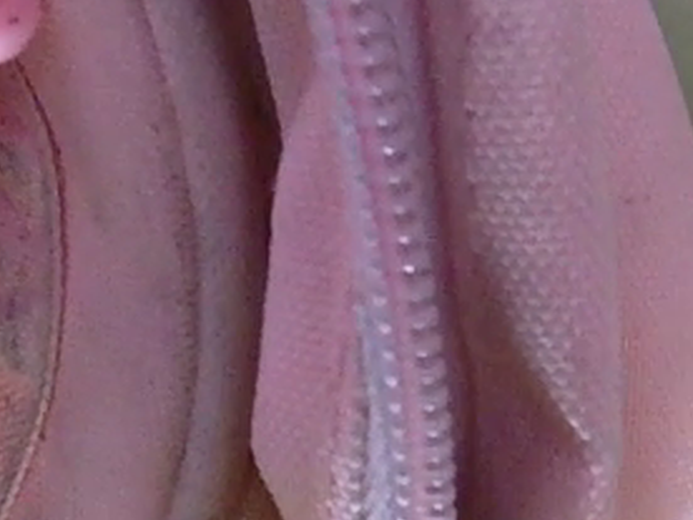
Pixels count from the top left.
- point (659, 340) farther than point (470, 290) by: 0.02m
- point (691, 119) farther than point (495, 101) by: 0.03m
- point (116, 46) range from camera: 0.10m
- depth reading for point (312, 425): 0.08m
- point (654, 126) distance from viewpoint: 0.09m
